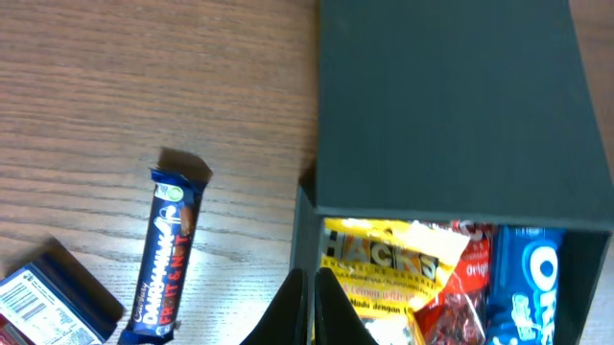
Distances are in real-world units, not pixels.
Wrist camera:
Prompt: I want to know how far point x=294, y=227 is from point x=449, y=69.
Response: about 0.159m

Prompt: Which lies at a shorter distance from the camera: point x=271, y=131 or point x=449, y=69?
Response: point x=449, y=69

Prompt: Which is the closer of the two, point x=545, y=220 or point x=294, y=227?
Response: point x=545, y=220

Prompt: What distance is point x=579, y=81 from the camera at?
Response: about 0.218m

